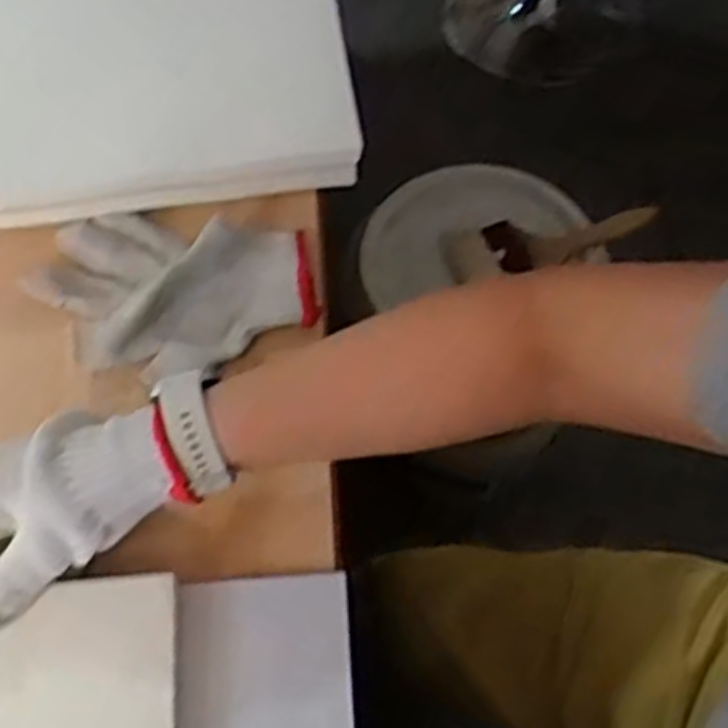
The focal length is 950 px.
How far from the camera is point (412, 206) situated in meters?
0.986

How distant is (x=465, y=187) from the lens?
0.995 metres

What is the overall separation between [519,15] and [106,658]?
4.876 feet

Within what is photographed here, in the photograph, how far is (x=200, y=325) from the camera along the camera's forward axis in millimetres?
544

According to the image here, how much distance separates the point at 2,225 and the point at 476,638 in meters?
0.454

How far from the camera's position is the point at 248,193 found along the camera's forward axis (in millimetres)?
574

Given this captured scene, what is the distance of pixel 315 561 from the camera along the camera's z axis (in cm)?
48.6

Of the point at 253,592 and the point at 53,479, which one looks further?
the point at 253,592

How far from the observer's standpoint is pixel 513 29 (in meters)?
1.682

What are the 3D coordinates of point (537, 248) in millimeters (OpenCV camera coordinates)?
(175, -117, 956)

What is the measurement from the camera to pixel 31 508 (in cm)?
42.7

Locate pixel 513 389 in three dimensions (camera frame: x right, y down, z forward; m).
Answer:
(0.069, 0.012, 0.442)

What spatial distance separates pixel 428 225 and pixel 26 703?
68.5 cm

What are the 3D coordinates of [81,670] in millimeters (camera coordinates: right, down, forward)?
(-131, 142, 441)

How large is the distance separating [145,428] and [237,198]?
18.7cm

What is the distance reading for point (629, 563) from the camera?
0.708 metres

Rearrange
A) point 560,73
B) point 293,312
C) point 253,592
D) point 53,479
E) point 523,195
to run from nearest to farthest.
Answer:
point 53,479 < point 253,592 < point 293,312 < point 523,195 < point 560,73

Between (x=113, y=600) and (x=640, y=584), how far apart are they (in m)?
0.392

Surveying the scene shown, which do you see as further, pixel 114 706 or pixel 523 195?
pixel 523 195

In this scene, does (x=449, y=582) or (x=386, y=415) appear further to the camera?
(x=449, y=582)

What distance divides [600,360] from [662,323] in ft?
0.103

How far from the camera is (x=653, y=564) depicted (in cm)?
69.4

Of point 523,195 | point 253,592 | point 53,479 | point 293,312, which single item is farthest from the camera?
point 523,195
